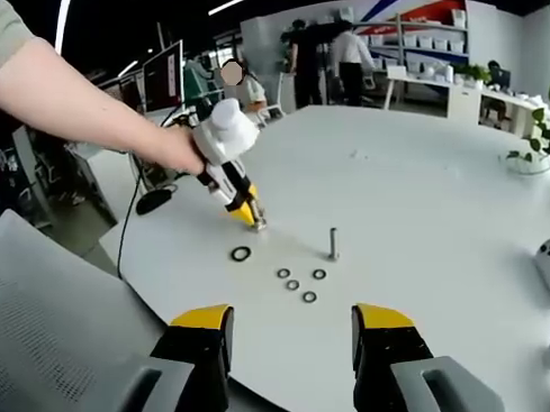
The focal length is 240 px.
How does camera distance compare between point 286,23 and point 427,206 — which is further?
point 286,23

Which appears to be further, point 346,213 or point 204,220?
point 204,220

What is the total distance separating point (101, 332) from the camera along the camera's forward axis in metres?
0.24

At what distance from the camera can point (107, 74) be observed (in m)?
3.64

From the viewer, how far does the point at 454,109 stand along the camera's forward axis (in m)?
2.02

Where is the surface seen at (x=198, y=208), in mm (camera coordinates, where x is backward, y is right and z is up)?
(-530, -176, -5)

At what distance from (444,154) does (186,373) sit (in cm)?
75.5

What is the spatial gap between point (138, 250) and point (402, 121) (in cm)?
99.6

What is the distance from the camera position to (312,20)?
4.49m

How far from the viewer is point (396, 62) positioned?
13.473 feet

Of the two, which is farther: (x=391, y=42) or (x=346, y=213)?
(x=391, y=42)

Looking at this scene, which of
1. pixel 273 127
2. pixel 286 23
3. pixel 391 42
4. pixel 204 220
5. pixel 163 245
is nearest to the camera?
pixel 163 245

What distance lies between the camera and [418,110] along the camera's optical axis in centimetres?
352.2

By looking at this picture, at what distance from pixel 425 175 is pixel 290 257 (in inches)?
15.20

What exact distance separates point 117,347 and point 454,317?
18.18 inches

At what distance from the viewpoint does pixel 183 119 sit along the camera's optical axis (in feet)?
2.23

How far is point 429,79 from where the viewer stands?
221.5cm

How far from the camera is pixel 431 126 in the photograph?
0.76 meters

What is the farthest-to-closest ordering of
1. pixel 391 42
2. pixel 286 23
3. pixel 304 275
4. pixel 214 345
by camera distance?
pixel 286 23, pixel 391 42, pixel 304 275, pixel 214 345

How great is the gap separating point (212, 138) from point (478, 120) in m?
3.06

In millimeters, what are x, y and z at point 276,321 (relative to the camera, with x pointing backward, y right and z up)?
(-274, 1, -145)

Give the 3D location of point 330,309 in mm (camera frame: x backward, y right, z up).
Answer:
(-275, 69, -131)

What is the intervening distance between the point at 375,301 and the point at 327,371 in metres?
0.11
